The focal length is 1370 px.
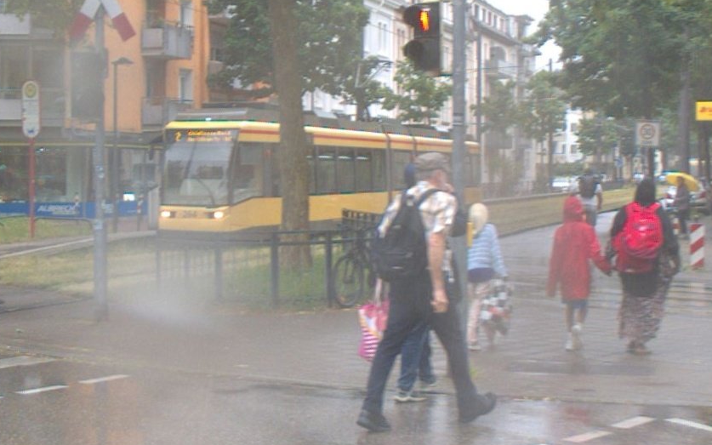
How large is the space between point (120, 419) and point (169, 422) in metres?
0.36

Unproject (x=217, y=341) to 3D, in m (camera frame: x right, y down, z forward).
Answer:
(-1.46, 1.18, 14.34)

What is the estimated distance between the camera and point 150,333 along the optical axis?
15099mm

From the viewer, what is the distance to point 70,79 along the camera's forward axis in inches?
1793

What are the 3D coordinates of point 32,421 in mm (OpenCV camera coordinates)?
(-2212, 1299, 9309)

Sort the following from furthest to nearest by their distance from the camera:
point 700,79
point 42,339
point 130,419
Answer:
point 42,339
point 700,79
point 130,419

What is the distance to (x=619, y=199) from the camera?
11.3 m

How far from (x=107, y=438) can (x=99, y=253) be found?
2219 centimetres

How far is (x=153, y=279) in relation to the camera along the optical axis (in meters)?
23.0

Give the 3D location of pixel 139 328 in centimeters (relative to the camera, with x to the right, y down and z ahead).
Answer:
(-248, 116, 1566)

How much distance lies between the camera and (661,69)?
36.9 ft

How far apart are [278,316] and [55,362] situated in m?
4.63

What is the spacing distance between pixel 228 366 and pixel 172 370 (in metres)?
0.55

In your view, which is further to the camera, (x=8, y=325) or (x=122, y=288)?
(x=122, y=288)

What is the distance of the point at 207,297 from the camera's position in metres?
17.8

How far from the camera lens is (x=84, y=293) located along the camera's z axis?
20244 mm

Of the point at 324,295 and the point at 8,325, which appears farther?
the point at 324,295

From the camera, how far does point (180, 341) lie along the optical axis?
14167 millimetres

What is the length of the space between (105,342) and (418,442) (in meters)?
6.31

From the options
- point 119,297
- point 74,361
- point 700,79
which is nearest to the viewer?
point 700,79

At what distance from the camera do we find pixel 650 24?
11.3m

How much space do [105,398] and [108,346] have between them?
3528mm

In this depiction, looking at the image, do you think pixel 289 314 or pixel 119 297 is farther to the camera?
pixel 119 297
